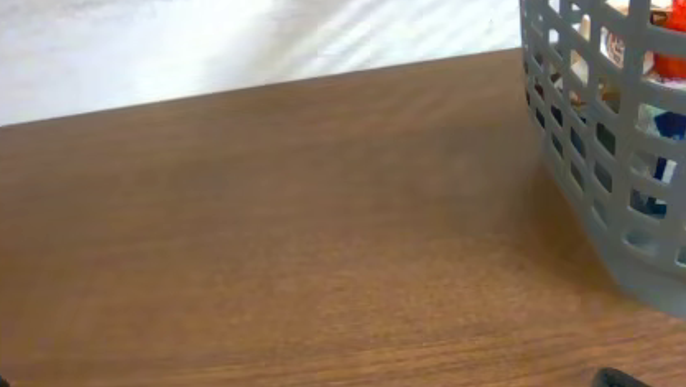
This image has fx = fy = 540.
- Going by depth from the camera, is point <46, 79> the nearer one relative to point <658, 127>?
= No.
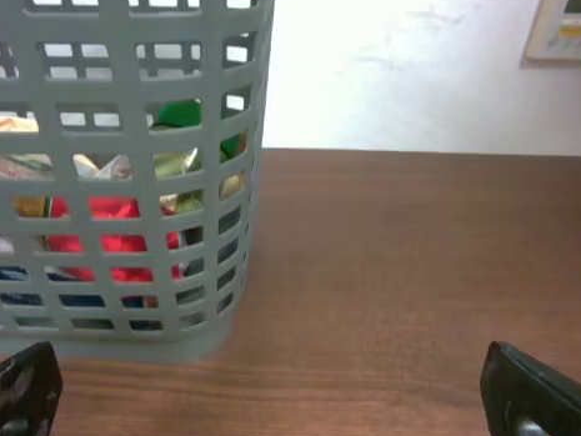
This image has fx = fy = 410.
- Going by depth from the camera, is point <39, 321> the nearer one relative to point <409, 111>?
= Yes.
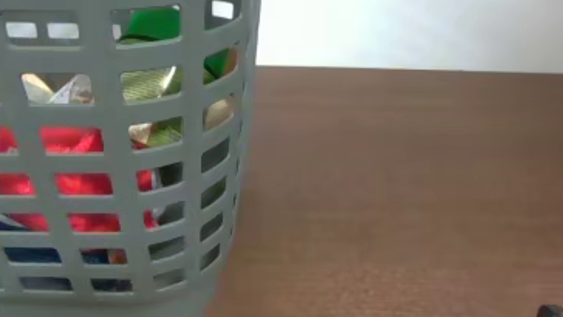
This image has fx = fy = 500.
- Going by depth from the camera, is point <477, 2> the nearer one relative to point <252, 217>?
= No.
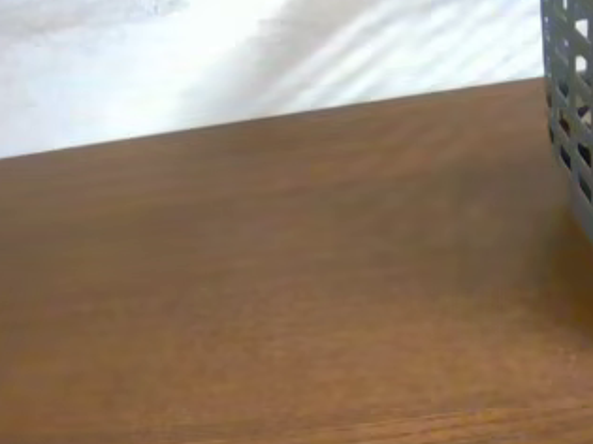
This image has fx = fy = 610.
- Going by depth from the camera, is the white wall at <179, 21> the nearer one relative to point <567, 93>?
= No.
